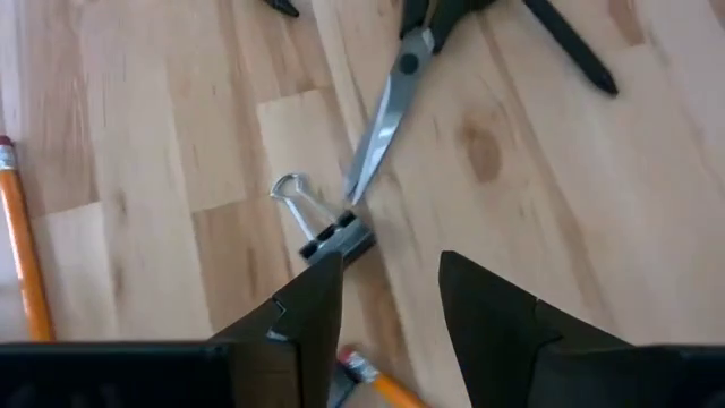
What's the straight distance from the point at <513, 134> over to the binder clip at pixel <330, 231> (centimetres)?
The real-world distance between the point at <513, 134> and the binder clip at pixel <330, 231> is approximately 11.1 cm.
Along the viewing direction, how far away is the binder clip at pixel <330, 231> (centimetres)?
The photo places the binder clip at pixel <330, 231> at a depth of 18.0 cm.
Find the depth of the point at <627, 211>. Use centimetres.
Along the camera's viewing axis, the point at <627, 211> is 19.0 cm out.
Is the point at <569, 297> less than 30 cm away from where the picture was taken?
yep
